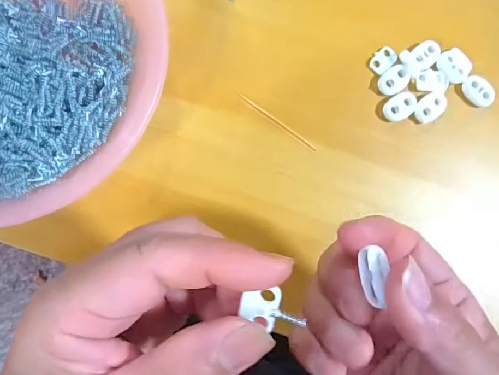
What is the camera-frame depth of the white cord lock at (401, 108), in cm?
24.8
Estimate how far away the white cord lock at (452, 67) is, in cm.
25.1
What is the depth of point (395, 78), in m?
0.246
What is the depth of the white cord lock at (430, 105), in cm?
25.1
